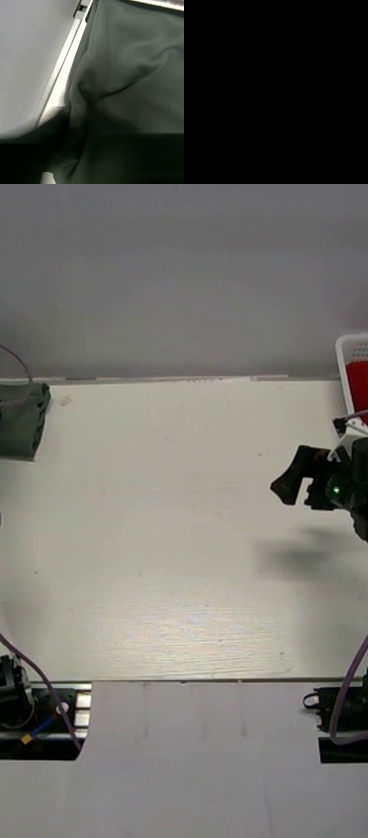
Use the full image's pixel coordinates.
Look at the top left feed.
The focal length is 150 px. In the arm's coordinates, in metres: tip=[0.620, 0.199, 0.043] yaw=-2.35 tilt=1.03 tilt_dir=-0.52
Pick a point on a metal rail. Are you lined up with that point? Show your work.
Metal rail: pixel (60, 65)
Spot straight below the gripper: (79, 110)
Error right in the image ≈ -0.035 m
Error up in the image ≈ 0.055 m
Image right, in the arm's axes = (cos(yaw), sin(yaw)) = (cos(-2.35), sin(-2.35)) = (-0.703, -0.711)
Image up, in the arm's axes = (-sin(yaw), cos(yaw)) = (0.711, -0.703)
Move = error right × image right + error up × image up = -0.035 × (-0.703, -0.711) + 0.055 × (0.711, -0.703) = (0.064, -0.014) m
New position = tip + move = (0.620, 0.199) + (0.064, -0.014) = (0.684, 0.185) m
Distance to move = √(0.064² + (-0.014)²) = 0.066 m
Lined up (within 0.02 m)? 0.066 ≥ 0.02, so no
